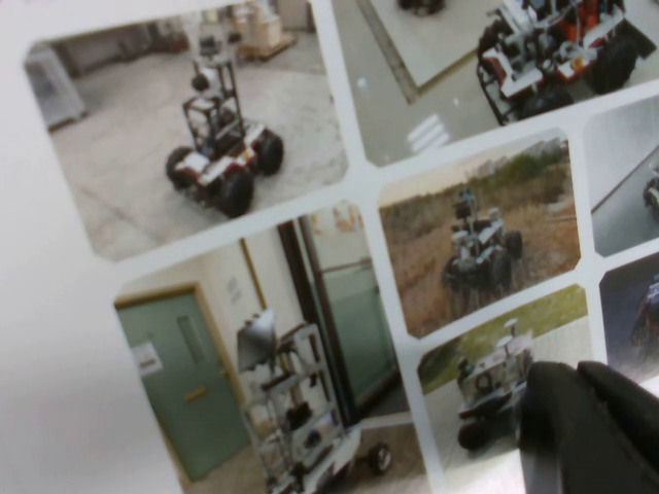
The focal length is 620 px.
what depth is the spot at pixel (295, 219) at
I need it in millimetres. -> 98 millimetres
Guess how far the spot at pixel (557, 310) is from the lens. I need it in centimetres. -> 12.5 centimetres
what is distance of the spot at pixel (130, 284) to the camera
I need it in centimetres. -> 8.9 centimetres
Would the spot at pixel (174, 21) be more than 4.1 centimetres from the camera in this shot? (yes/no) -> yes
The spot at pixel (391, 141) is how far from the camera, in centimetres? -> 10.3 centimetres
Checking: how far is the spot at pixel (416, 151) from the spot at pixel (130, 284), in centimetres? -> 5.1 centimetres
